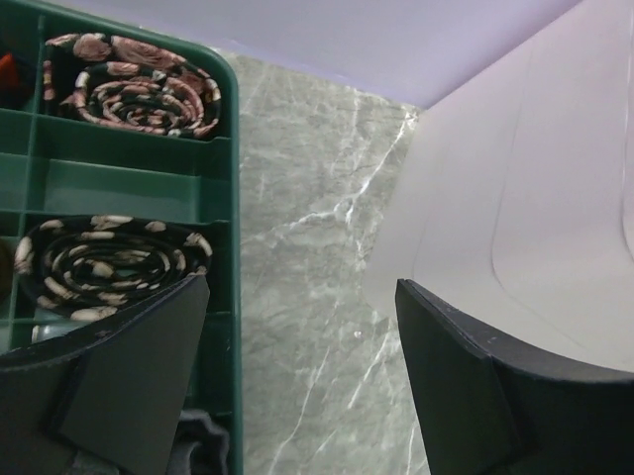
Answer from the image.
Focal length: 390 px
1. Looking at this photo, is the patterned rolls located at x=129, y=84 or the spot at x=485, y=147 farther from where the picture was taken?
spot at x=485, y=147
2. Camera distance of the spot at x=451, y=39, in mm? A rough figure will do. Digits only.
386
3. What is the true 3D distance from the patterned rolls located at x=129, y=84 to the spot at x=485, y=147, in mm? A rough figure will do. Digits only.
280
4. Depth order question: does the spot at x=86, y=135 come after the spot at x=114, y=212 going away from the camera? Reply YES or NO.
NO
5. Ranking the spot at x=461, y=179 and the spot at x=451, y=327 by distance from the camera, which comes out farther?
spot at x=461, y=179
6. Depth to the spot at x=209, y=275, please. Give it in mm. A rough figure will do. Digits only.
258
